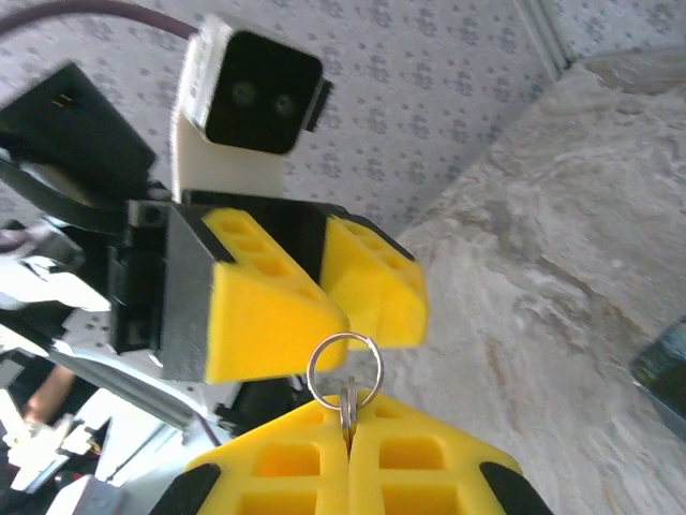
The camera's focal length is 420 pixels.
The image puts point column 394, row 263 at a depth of 16 cm.
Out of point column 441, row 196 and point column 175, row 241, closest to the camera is point column 175, row 241.
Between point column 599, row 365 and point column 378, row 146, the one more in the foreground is point column 599, row 365.
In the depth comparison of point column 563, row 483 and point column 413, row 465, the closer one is point column 413, row 465.
